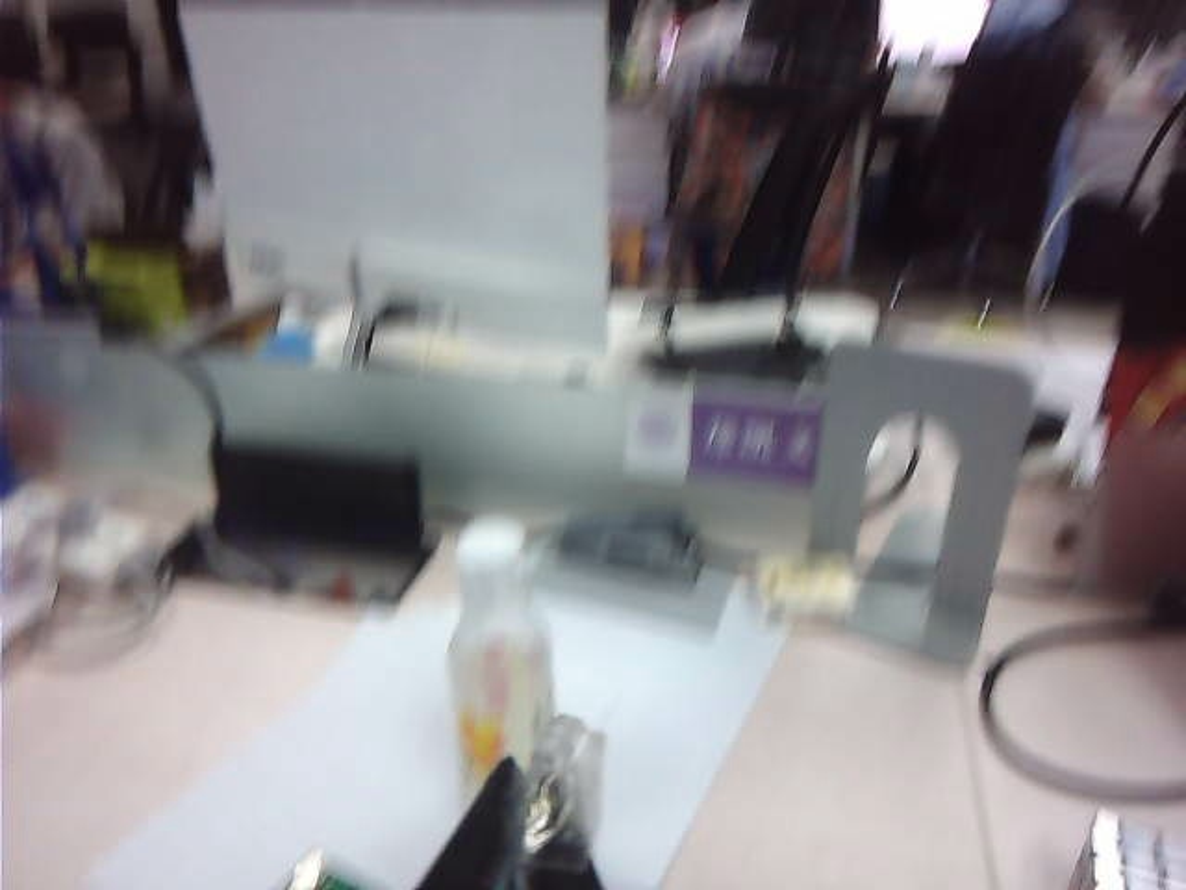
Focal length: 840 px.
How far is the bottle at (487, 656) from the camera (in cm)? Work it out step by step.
Actual size ≈ 5.8 cm
Edges: (451, 660), (549, 651)
Size in pixels = √((549 - 451)² + (660 - 651)²) = 98 px
Depth = focal length · actual size / size in pixels = 840 · 5.8 / 98 = 49.7 cm
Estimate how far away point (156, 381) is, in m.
0.88
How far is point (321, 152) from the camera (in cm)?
93.3
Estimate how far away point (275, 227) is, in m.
1.02
